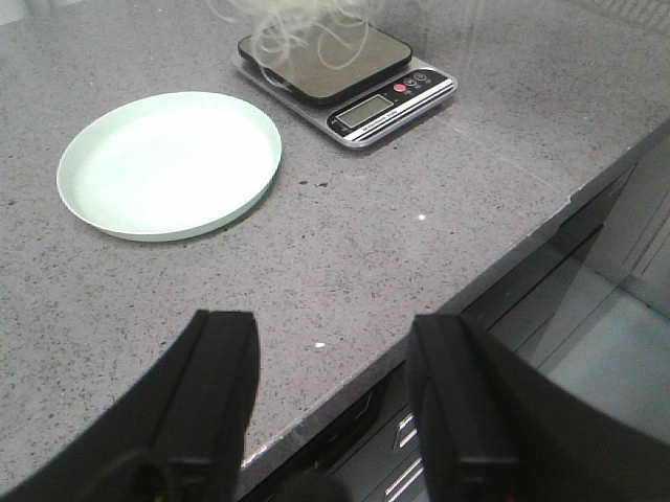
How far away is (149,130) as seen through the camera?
484 millimetres

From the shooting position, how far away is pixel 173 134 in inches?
18.91

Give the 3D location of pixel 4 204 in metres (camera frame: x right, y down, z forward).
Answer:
(-0.273, -0.019, 0.427)

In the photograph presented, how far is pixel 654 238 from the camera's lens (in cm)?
121.6

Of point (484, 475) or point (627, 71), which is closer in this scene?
point (484, 475)

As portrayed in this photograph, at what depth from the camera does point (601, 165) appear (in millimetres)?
447

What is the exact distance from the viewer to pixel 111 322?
34.8 cm

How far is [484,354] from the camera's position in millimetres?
94

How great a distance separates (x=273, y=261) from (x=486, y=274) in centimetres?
15.7

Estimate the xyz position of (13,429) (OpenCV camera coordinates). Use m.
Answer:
(-0.188, 0.118, 0.301)

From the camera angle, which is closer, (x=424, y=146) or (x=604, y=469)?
(x=604, y=469)

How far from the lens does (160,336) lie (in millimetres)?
340

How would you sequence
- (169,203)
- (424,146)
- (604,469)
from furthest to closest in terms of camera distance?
(424,146) > (169,203) > (604,469)

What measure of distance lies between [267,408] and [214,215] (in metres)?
0.149

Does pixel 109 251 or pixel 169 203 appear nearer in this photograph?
pixel 109 251

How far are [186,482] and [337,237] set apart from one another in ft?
1.060

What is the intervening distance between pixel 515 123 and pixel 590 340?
1.026 metres

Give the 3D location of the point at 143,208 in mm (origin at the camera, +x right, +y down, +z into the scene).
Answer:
(-155, -15, 416)

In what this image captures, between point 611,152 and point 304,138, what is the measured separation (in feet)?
0.905

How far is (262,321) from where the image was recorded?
347mm

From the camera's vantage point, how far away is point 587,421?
0.073 meters

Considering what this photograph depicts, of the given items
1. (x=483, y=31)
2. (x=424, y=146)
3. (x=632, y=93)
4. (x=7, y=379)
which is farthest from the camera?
(x=483, y=31)

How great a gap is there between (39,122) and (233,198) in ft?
0.766
